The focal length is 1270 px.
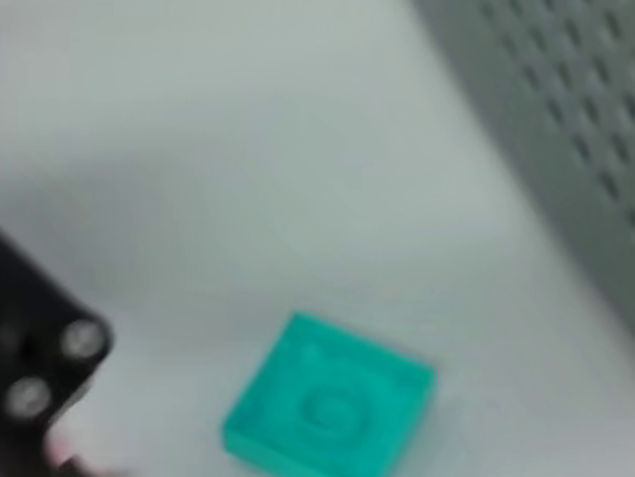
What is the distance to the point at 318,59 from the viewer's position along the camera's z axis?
323 millimetres

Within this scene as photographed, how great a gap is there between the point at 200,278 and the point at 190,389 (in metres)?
0.029

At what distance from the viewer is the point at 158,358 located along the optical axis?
0.271 m

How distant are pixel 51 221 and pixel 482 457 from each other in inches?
4.44

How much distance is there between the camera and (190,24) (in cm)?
33.3

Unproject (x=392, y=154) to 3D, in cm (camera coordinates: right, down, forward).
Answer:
(1.8, -2.0, 30.3)

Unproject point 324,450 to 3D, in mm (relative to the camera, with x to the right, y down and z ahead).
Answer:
(1, 42, 249)

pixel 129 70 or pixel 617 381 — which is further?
pixel 129 70

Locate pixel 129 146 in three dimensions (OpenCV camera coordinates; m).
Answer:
(-0.046, -0.023, 0.308)

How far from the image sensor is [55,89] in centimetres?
32.0

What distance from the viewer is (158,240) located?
0.290m

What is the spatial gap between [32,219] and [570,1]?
0.431ft

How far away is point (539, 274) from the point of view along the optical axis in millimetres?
281

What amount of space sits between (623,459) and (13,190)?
0.493ft

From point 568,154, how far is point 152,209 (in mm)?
96

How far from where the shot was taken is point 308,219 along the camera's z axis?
11.50 inches

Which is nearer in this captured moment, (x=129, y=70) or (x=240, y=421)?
(x=240, y=421)

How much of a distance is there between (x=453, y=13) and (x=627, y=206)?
7.8 centimetres

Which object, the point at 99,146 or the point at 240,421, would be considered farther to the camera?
the point at 99,146

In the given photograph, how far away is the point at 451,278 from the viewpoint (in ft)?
0.922

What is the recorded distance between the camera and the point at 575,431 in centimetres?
25.8
